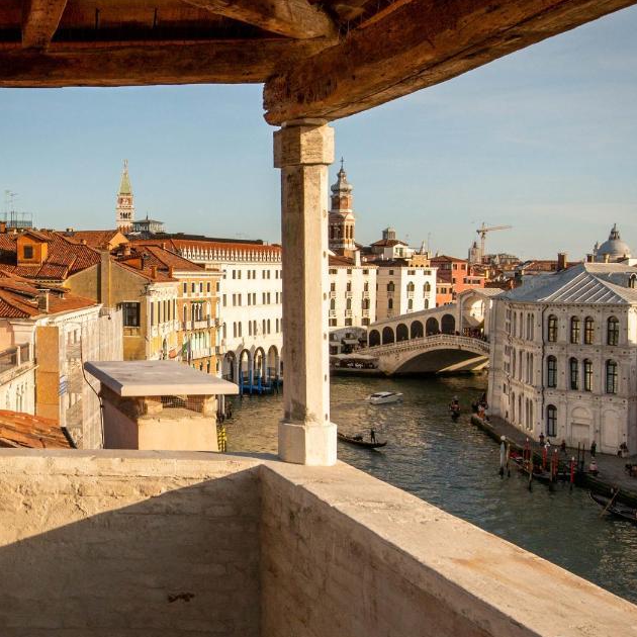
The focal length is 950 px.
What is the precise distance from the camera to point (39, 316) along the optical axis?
16739 mm

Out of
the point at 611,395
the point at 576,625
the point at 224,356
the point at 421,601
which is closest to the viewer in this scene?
the point at 576,625

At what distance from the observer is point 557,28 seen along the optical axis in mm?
2132

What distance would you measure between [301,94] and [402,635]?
1833 mm

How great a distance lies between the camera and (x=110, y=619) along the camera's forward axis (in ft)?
11.2

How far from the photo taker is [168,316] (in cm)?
3199

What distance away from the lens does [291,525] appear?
3123 millimetres

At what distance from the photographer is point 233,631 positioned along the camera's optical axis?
3.46 m

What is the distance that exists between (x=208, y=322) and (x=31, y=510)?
3548cm

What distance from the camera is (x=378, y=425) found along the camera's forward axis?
36.3m

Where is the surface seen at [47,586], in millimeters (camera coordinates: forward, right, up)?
(3402, -998, -986)

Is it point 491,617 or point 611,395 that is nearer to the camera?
point 491,617

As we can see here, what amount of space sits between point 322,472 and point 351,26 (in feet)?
4.82

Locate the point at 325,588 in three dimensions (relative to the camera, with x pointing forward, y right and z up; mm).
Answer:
(2853, 20, -827)

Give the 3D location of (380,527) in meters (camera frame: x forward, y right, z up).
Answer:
(2.54, 0.17, -0.57)

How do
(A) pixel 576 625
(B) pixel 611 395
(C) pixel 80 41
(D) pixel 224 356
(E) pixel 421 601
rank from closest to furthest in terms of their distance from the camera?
(A) pixel 576 625, (E) pixel 421 601, (C) pixel 80 41, (B) pixel 611 395, (D) pixel 224 356

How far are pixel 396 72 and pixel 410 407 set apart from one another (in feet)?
126

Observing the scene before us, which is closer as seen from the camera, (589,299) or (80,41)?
(80,41)

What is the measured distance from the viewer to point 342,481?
3115 millimetres

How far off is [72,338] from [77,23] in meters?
15.9

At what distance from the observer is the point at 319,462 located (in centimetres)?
342

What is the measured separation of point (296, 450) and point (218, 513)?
14.3 inches
